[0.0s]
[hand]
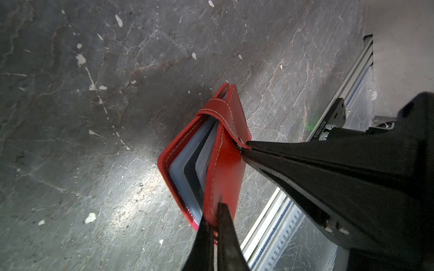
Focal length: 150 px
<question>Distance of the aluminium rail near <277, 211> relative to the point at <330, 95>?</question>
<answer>Estimated: 252 mm.</answer>
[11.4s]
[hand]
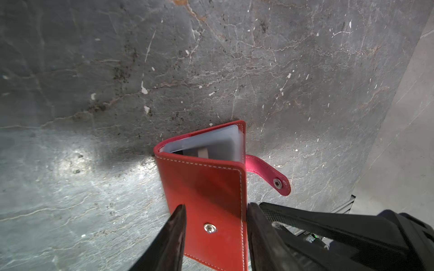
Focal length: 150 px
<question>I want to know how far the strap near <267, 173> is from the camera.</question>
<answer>155 mm.</answer>
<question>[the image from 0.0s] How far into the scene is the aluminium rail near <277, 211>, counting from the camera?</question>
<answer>278 mm or so.</answer>
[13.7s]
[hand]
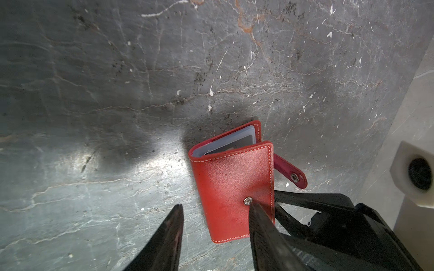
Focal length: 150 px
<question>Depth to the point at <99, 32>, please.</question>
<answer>The depth is 86 mm.</answer>
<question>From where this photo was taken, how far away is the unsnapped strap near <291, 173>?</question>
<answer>Maybe 157 mm.</answer>
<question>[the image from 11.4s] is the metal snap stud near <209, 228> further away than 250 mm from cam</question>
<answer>No</answer>
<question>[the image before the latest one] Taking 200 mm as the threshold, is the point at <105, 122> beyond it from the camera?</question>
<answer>No</answer>
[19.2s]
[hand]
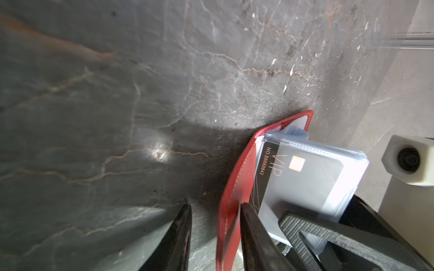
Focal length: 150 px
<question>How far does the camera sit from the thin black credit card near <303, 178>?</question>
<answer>The thin black credit card near <303, 178> sits about 116 mm away.</answer>
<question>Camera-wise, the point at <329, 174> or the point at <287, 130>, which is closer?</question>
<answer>The point at <329, 174>, it seems.</answer>
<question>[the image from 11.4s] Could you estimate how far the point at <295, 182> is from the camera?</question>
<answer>The depth is 265 mm.</answer>
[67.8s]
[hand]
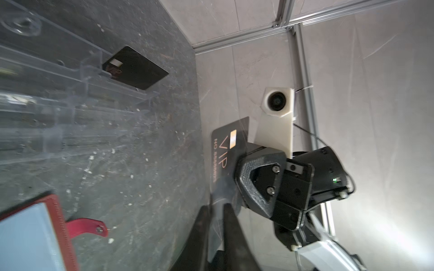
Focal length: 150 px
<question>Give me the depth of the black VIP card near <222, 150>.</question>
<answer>104 mm from the camera.</answer>
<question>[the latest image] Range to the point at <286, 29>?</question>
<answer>I'd say 678 mm.</answer>
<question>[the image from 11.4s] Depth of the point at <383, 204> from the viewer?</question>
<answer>The point at <383, 204> sits about 487 mm away.</answer>
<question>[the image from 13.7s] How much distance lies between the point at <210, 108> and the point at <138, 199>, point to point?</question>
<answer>The distance is about 92 mm.</answer>
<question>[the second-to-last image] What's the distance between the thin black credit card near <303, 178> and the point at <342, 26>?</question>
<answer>Roughly 152 mm.</answer>
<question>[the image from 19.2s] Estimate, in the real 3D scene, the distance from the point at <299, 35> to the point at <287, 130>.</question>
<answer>My estimate is 70 mm.</answer>
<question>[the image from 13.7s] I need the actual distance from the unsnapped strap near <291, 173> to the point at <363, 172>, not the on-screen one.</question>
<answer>Around 478 mm, point to point.</answer>
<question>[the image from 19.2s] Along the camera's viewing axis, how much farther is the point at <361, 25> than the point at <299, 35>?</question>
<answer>by 80 mm</answer>
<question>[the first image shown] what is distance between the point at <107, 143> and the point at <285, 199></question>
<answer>They're about 297 mm apart.</answer>
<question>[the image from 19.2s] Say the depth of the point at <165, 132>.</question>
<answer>It's 70 mm away.</answer>
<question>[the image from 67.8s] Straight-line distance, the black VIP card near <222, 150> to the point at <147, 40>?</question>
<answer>My estimate is 412 mm.</answer>
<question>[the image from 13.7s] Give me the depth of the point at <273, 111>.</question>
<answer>Its depth is about 177 mm.</answer>
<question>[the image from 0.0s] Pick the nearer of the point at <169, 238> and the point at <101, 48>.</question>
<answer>The point at <101, 48> is closest.</answer>
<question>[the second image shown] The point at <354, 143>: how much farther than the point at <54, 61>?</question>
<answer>290 mm more distance.</answer>
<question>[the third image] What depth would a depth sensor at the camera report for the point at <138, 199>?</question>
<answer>The depth is 124 mm.</answer>
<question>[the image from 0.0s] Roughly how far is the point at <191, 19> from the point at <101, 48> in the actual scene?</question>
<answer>I get 79 mm.</answer>
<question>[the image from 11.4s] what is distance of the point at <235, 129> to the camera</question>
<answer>150 mm.</answer>
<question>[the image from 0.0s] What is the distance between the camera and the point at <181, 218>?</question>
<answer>That's 168 mm.</answer>
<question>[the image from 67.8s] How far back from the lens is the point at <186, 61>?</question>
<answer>Roughly 618 mm from the viewpoint.</answer>
